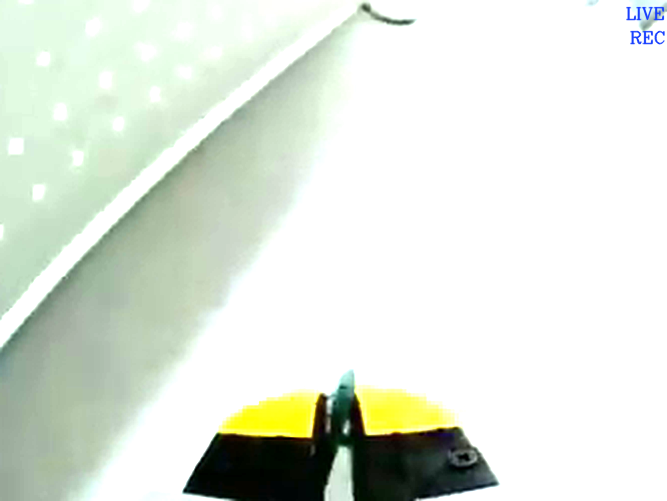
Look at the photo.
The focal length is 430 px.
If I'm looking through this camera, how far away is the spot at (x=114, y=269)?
0.186 m.
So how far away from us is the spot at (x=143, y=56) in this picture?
0.166 m.
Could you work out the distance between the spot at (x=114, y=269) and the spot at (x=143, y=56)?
0.101 m.
